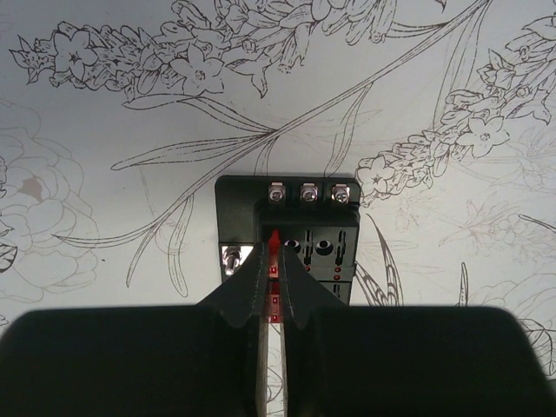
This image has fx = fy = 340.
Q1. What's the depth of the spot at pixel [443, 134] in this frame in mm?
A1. 156 millimetres.

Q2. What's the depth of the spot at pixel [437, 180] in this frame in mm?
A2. 165 millimetres.

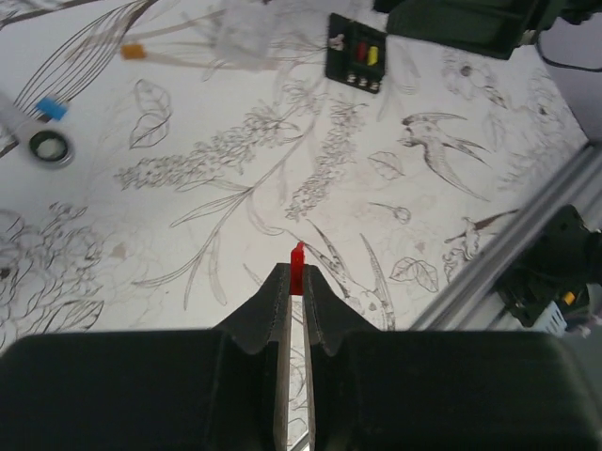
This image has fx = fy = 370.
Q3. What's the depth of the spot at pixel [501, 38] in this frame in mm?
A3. 231 millimetres.

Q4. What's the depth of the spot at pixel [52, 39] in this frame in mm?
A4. 309 millimetres.

